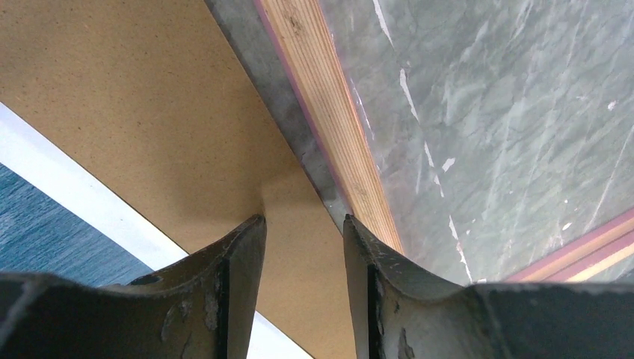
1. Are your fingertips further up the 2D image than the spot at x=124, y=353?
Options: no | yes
yes
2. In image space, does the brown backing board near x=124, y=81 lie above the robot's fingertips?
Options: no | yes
yes
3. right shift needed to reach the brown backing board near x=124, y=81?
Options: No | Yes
No
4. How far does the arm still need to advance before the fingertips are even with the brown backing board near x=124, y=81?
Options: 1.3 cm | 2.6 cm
1.3 cm
